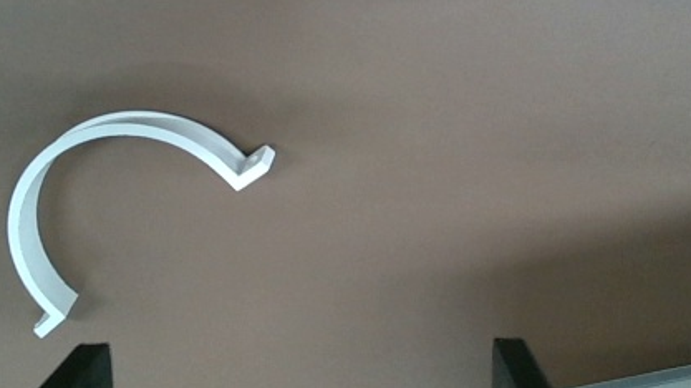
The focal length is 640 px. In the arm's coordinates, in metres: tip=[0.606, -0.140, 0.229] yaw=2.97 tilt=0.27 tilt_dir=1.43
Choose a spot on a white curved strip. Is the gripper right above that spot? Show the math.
White curved strip: at (169, 128)
Going straight down, the gripper lands at: (324, 79)
Error right in the picture ≈ -0.091 m
Error up in the picture ≈ -0.024 m
Picture right, in the arm's axes = (cos(yaw), sin(yaw)) = (cos(2.97), sin(2.97)) = (-0.985, 0.171)
Picture up, in the arm's axes = (-sin(yaw), cos(yaw)) = (-0.171, -0.985)
Move = error right × picture right + error up × picture up = -0.091 × (-0.985, 0.171) + (-0.024) × (-0.171, -0.985) = (0.094, 0.008) m
New position = tip + move = (0.606, -0.140) + (0.094, 0.008) = (0.700, -0.132) m
Distance to move = √(0.094² + 0.008²) = 0.094 m
Lined up (within 0.02 m)? 0.094 ≥ 0.02, so no
